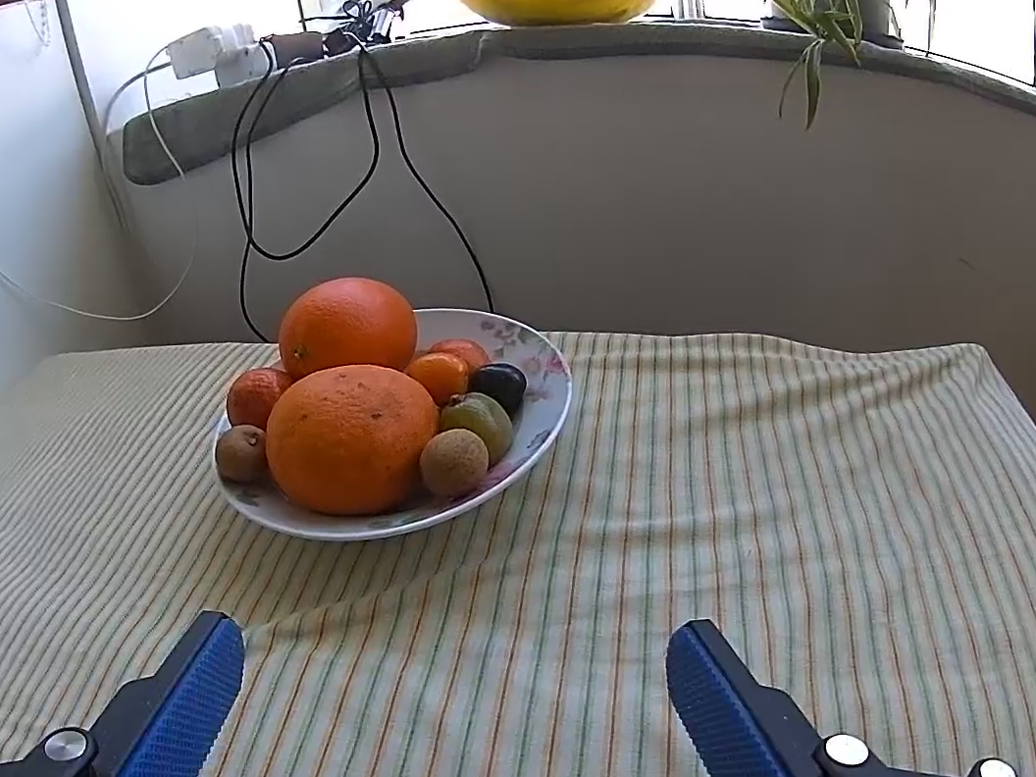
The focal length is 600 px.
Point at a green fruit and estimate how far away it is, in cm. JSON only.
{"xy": [471, 410], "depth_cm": 25.2}
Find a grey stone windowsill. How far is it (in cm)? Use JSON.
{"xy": [198, 127], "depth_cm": 50.2}
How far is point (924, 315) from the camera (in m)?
0.436
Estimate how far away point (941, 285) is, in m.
0.411
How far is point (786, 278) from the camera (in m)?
0.467
